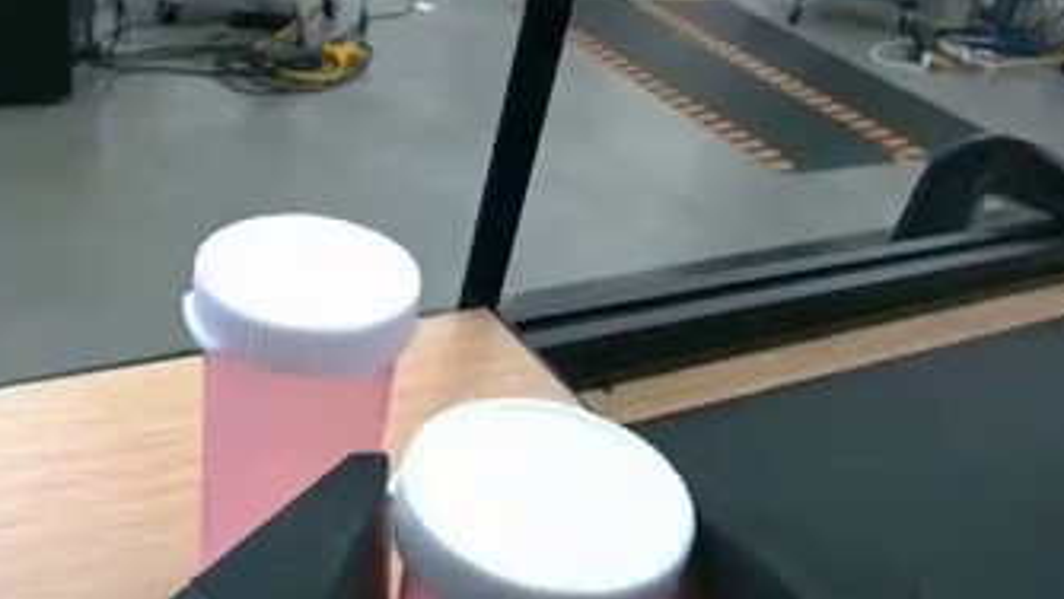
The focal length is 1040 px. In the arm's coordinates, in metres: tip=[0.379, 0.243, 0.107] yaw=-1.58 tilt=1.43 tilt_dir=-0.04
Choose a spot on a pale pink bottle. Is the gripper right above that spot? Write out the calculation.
Pale pink bottle: pixel (504, 546)
Where the gripper would land: (528, 498)
Offset right in the picture ~ -0.007 m
Offset up in the picture ~ -0.022 m
Picture right, in the arm's axes = (cos(yaw), sin(yaw)) = (cos(-1.58), sin(-1.58)) = (-0.009, -1.000)
Picture up, in the arm's axes = (-sin(yaw), cos(yaw)) = (1.000, -0.009)
Move = offset right * picture right + offset up * picture up = -0.007 * (-0.009, -1.000) + (-0.022) * (1.000, -0.009) = (-0.022, 0.007) m
Target = tip + move = (0.379, 0.243) + (-0.022, 0.007) = (0.357, 0.250) m
Distance to move = sqrt((-0.022)**2 + 0.007**2) = 0.023 m
Lined up (within 0.02 m)? 0.023 >= 0.02, so no
